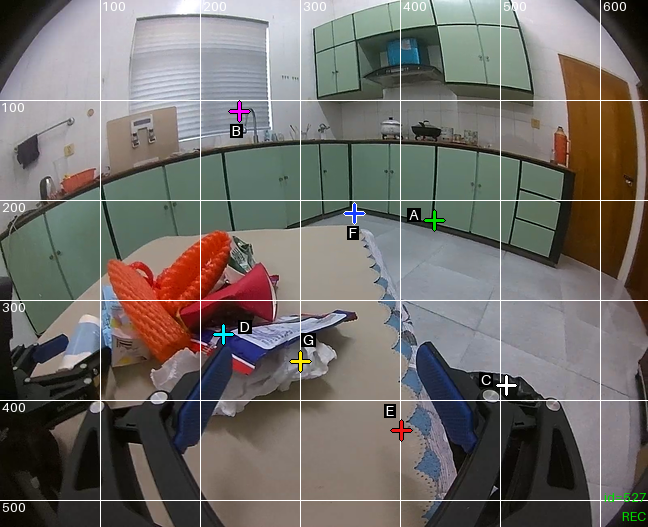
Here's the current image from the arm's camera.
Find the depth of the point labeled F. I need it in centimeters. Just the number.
259.5
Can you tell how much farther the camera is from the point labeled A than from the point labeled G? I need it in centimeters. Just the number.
185.8
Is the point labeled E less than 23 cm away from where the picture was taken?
Yes
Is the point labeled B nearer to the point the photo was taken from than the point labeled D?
No
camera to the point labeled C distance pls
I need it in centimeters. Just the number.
35.2
